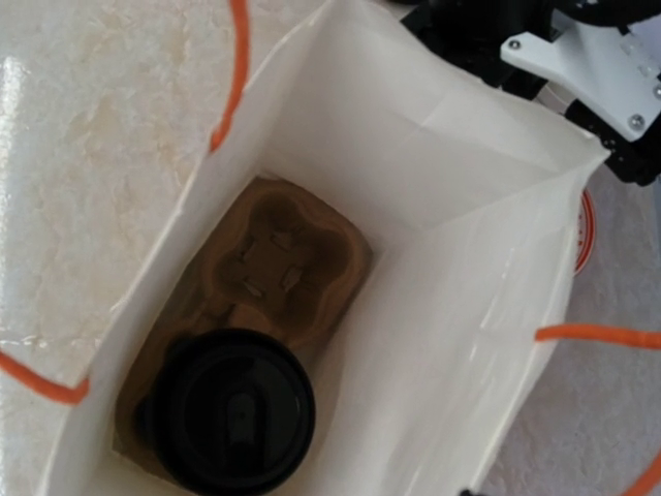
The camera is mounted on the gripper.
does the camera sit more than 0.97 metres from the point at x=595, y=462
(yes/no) no
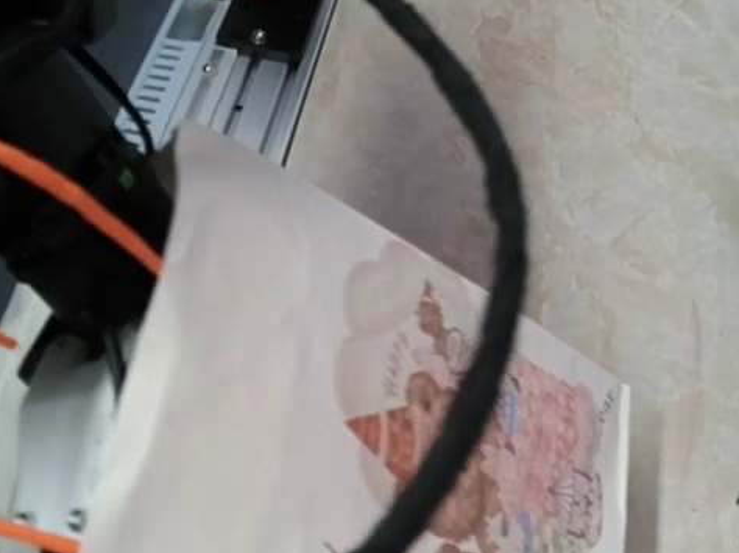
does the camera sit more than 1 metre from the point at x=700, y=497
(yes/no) no
